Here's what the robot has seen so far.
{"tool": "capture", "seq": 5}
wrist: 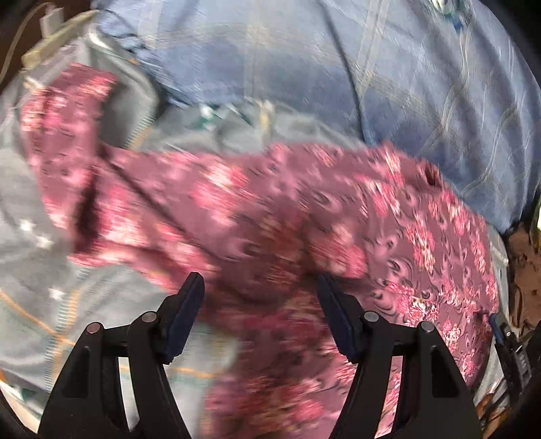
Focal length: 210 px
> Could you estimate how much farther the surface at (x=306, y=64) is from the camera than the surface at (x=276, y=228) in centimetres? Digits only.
3.2
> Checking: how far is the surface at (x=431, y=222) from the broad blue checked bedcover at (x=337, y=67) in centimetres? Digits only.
21.7
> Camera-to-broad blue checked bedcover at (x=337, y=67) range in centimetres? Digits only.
19.3
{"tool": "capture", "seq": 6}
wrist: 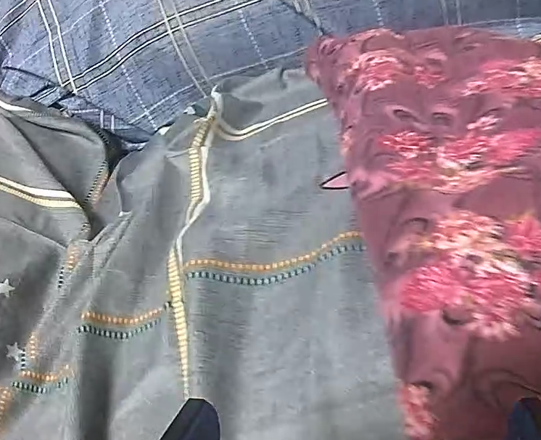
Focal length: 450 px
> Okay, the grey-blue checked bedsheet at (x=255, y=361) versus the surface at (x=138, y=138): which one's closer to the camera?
grey-blue checked bedsheet at (x=255, y=361)
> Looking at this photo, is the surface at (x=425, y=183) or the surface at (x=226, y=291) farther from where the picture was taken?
surface at (x=226, y=291)
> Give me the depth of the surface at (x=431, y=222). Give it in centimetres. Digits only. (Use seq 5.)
18.3
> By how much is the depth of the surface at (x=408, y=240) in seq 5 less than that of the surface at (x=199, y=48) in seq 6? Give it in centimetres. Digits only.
27.7
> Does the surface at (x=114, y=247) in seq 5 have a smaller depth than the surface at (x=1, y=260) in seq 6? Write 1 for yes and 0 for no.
1
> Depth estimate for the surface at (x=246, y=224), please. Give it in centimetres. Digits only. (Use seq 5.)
16.8
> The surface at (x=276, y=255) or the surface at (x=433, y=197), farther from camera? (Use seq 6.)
surface at (x=276, y=255)
